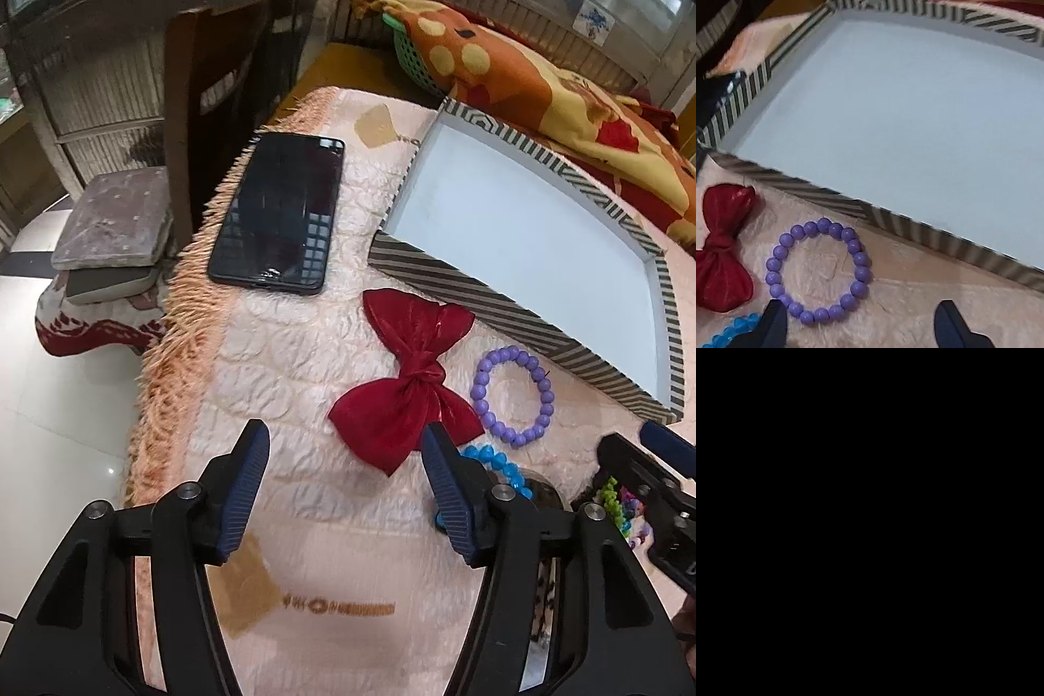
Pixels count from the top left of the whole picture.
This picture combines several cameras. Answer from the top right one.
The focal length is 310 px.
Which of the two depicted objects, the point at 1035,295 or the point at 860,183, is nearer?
the point at 1035,295

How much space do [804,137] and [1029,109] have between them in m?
0.189

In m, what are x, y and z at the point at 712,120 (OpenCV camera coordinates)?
(-0.123, -0.047, 0.217)

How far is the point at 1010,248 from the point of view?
0.169 meters

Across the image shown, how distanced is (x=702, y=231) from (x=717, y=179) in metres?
0.048

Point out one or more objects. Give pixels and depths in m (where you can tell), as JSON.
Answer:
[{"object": "blue bead bracelet", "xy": [724, 336]}, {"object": "red fabric bow", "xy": [714, 254], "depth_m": 0.184}, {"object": "striped box lid", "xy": [803, 187], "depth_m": 0.183}, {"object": "purple bead bracelet", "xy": [823, 226]}]

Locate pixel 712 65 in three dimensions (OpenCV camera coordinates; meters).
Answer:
(-0.267, -0.200, 0.458)

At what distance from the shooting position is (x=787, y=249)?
19.3 centimetres

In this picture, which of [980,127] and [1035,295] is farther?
[980,127]

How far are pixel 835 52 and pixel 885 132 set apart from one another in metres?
0.133

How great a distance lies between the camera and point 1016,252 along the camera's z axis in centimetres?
16.7

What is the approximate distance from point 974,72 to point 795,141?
171mm

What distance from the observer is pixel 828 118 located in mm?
252

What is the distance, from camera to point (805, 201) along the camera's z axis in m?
0.211

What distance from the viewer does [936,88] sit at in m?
0.254

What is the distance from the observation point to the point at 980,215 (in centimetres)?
18.4

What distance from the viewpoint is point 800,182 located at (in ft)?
0.584

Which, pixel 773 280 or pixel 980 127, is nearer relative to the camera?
pixel 773 280
